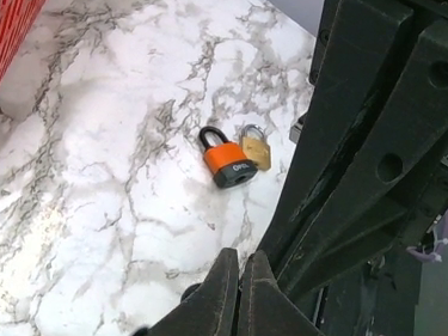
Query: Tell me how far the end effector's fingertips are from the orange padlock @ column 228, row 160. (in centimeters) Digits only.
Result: 34.6
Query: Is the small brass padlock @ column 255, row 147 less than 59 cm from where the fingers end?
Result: yes
